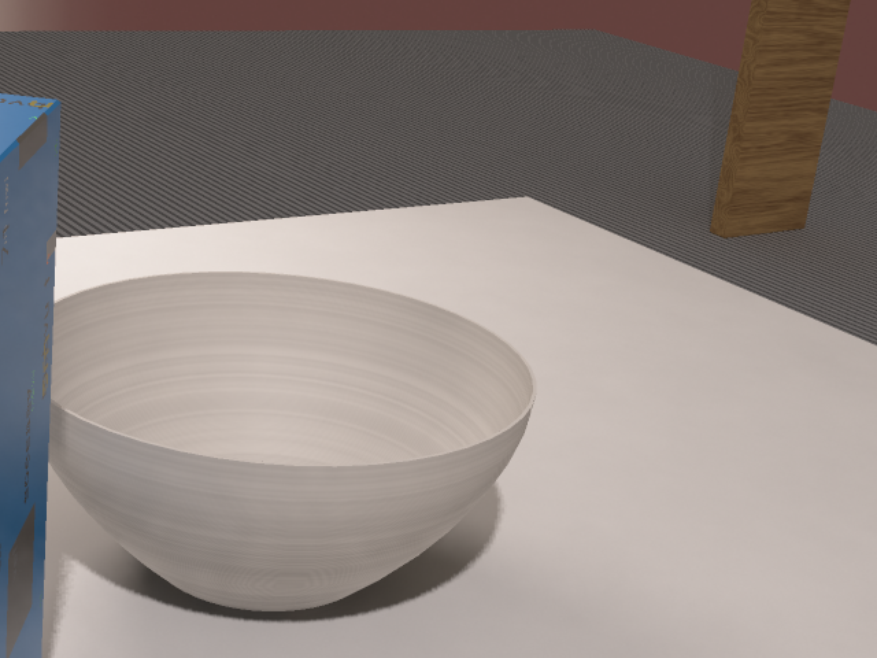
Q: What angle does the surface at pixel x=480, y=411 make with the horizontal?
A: About 64°
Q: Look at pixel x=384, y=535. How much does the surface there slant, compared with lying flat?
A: About 63°
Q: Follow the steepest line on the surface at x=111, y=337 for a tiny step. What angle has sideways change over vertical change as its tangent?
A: About 19°
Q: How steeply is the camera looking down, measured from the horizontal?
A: About 20°
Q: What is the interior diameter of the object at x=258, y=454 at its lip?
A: About 16.8 cm
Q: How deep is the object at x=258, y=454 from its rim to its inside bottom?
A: About 7.1 cm
